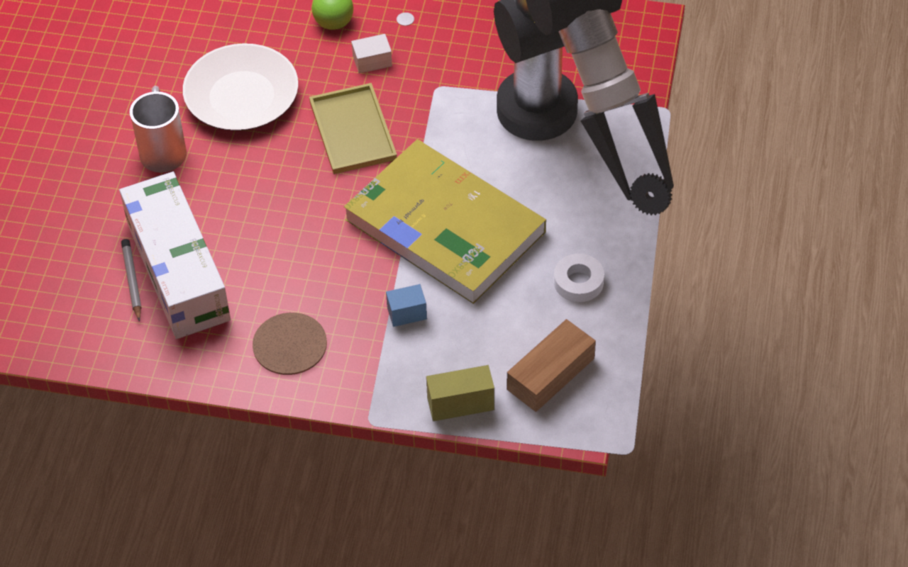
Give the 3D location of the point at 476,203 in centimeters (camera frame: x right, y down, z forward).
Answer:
(3.0, -10.8, 276.4)

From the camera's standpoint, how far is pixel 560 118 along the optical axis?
9.326ft

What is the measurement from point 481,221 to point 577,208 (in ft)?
0.46

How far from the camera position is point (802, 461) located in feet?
11.23

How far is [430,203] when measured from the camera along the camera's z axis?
276.4cm

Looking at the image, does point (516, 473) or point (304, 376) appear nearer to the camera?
point (304, 376)

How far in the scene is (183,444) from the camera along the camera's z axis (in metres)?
3.46

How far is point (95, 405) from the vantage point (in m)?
3.52

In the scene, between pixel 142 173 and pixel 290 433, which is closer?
pixel 142 173

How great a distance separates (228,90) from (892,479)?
1.29m

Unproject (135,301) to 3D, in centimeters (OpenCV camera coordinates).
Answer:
(-41.7, 2.4, 269.8)

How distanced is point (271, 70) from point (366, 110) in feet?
0.51

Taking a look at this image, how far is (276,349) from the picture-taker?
8.719ft

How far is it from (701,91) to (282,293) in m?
1.44

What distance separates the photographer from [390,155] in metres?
2.84

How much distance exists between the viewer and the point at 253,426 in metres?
3.48
